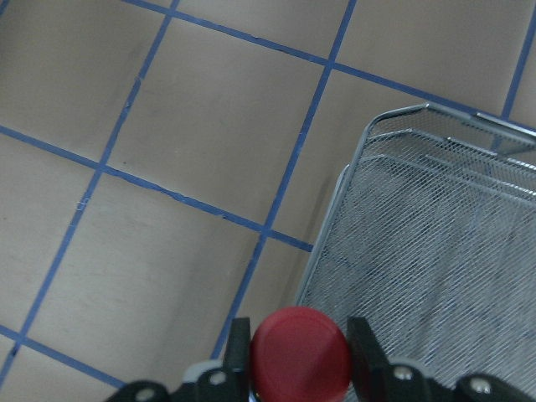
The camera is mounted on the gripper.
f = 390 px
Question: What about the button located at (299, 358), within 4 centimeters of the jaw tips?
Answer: Yes.

